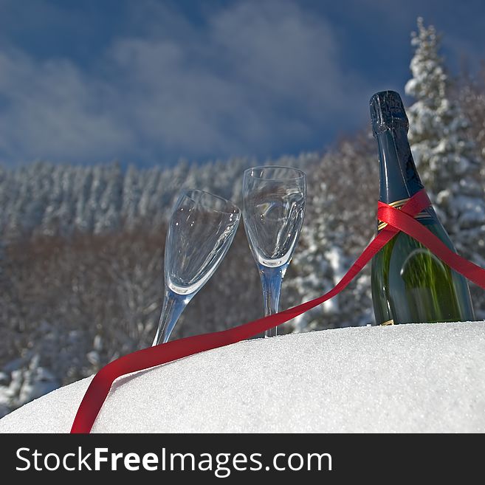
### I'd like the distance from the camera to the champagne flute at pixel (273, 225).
~29.1in

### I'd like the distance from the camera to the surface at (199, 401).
~20.6in

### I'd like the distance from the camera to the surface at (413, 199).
~29.6in

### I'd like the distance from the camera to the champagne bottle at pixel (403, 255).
~32.1in

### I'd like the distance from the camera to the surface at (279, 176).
~29.5in

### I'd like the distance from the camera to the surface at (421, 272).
~31.8in

